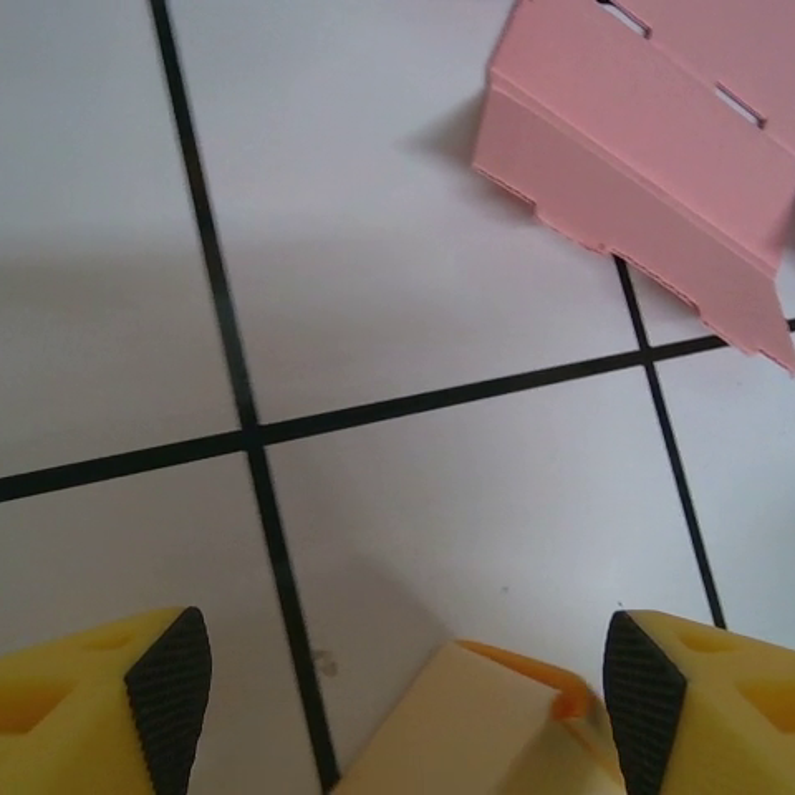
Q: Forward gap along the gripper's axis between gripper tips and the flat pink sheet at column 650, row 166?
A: 11.5 cm.
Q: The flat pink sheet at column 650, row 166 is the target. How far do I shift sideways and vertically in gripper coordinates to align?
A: Right by 6.5 cm, then up by 5.1 cm.
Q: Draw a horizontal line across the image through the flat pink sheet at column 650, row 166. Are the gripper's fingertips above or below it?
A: Below.
